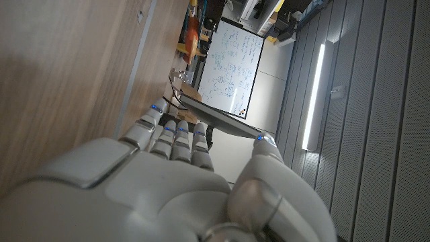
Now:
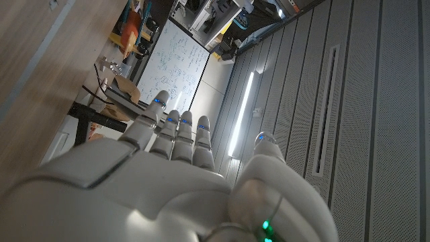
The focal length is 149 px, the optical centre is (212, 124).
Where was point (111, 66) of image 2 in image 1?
[180, 75]
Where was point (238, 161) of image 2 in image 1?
[316, 155]
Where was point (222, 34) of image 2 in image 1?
[277, 12]
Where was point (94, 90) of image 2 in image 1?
[170, 99]
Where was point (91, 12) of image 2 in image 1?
[164, 21]
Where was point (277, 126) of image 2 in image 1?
[374, 104]
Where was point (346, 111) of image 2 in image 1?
out of view
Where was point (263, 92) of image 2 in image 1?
[343, 64]
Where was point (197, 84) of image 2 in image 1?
[254, 75]
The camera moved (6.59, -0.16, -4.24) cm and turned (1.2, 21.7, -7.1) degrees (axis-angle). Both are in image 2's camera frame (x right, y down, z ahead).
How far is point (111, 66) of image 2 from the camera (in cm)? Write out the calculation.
Same point in image 1: (180, 75)
Lens distortion: small, but non-square pixels can throw off triangulation
Estimated depth ≈ 68.3 cm
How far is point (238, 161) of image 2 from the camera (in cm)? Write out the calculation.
Same point in image 1: (316, 155)
Lens distortion: small
With the camera's turn undone = (316, 155) rotated by (-1.2, -21.7, 7.1) degrees = (244, 161)
Disparity in x = 244 - 238 = 6 px, too small to triangulate
Estimated depth ≈ 202.3 cm
